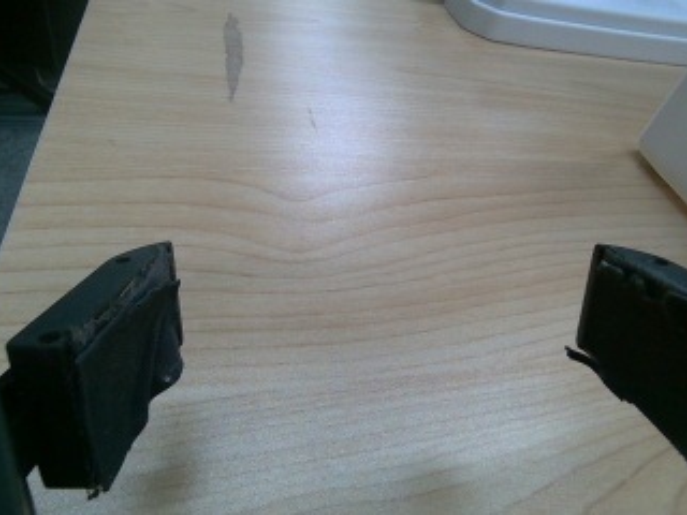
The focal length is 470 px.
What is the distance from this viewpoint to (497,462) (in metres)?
0.116

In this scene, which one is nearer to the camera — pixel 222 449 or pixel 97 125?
pixel 222 449

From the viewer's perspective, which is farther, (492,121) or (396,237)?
(492,121)

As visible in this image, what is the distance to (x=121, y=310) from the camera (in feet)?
0.237

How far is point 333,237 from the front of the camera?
157 mm

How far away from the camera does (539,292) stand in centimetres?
15.9

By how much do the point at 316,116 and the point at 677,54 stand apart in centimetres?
28.8

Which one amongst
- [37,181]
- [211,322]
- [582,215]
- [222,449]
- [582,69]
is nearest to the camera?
[222,449]

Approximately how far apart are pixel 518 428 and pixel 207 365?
0.083 metres

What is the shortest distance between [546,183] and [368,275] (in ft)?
0.347

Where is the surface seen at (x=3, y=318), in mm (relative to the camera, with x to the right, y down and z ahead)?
(-87, 16, 115)

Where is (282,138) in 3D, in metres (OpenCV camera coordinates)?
(-0.025, -0.049, 0.189)

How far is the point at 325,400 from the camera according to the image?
118 mm

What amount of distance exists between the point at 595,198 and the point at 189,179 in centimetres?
17.0

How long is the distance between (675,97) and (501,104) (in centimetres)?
7.6

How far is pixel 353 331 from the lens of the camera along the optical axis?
0.437 ft

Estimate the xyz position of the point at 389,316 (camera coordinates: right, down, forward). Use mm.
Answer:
(14, 18, 139)

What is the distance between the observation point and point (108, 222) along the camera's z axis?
0.142 metres

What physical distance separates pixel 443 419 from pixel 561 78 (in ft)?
0.824

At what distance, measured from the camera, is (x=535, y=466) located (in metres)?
0.117

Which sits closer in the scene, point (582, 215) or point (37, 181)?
point (37, 181)

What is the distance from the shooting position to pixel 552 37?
310 mm

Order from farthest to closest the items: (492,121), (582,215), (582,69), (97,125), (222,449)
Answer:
(582,69) > (492,121) > (582,215) > (97,125) > (222,449)
